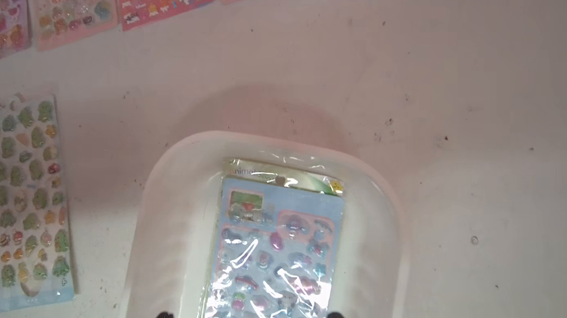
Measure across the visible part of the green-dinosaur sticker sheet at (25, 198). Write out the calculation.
Actual size ≈ 19.9 cm
Edges: (18, 95), (34, 305)
Apparent size = √((34 - 18)² + (305 - 95)²) = 211 px
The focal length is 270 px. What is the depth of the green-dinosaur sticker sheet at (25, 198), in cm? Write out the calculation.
Distance from the camera = focal length × actual size / apparent size = 270 × 19.9 / 211 = 25.5 cm
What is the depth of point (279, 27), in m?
0.243
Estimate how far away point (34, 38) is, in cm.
28.9
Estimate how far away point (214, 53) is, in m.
0.252
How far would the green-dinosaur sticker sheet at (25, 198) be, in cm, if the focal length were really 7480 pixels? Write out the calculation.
Distance from the camera = focal length × actual size / apparent size = 7480 × 19.9 / 211 = 705.5 cm
